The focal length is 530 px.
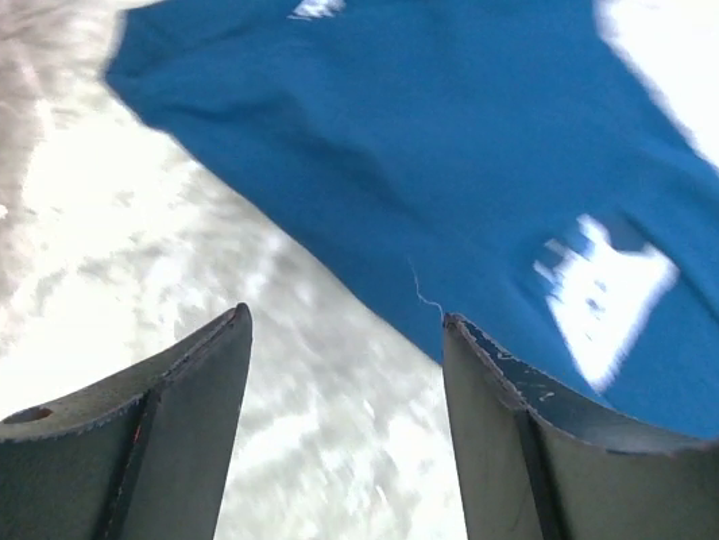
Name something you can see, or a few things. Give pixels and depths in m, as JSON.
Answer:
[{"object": "desk", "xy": [100, 284], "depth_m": 0.252}]

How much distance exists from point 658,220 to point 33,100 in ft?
1.280

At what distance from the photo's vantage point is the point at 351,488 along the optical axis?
0.318 m

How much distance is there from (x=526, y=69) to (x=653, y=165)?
0.410 feet

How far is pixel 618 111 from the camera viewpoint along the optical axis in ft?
1.140

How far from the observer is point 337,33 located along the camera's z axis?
0.275 m

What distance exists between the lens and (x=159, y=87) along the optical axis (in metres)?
0.247

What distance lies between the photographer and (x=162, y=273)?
261mm

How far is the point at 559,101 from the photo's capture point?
33.0cm

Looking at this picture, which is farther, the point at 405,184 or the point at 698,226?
the point at 698,226

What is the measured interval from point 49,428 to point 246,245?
0.693 feet

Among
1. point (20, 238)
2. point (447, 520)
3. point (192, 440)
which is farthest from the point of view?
point (447, 520)

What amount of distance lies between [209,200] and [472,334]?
18.2 centimetres

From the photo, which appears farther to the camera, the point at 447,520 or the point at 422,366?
the point at 447,520

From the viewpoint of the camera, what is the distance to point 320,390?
0.301 metres

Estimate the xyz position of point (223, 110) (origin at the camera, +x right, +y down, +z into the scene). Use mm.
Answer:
(-67, -79, 258)

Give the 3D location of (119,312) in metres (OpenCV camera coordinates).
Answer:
(-0.116, 0.021, 0.256)

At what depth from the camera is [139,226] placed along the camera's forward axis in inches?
10.01
